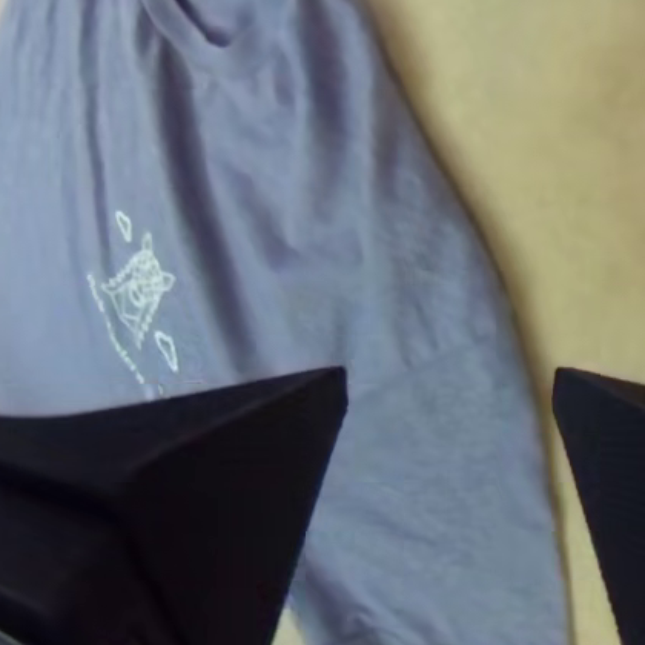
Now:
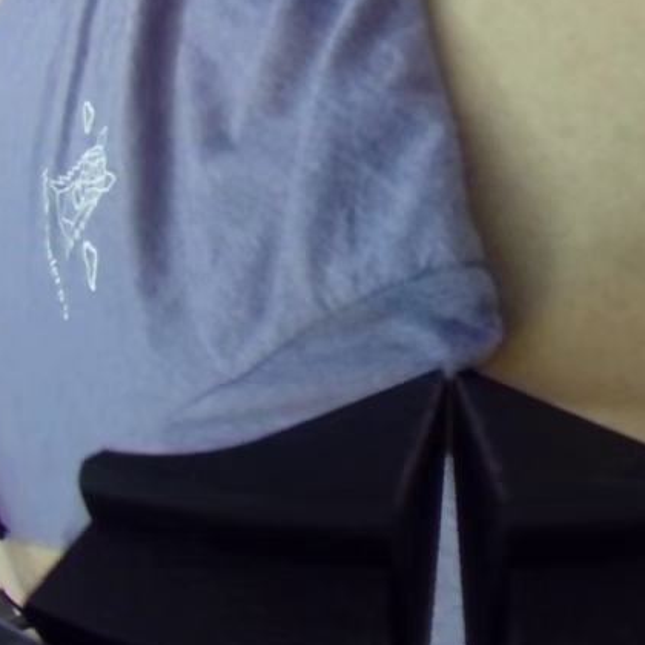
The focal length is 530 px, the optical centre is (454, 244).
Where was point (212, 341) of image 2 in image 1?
hidden
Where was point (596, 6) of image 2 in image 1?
[550, 104]
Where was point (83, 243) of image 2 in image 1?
[154, 333]
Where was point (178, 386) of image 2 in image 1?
hidden
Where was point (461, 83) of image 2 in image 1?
[462, 179]
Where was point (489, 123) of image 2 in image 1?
[489, 205]
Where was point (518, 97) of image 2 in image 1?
[506, 183]
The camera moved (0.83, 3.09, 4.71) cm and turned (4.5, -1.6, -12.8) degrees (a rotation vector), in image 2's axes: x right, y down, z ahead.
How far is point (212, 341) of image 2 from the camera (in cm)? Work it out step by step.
Same point in image 1: hidden, so can't triangulate
Depth by eye ≈ 14.4 cm
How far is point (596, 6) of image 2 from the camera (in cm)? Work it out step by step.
Same point in image 1: (550, 104)
Lens distortion: too large to triangulate
Depth by eye ≈ 10.5 cm
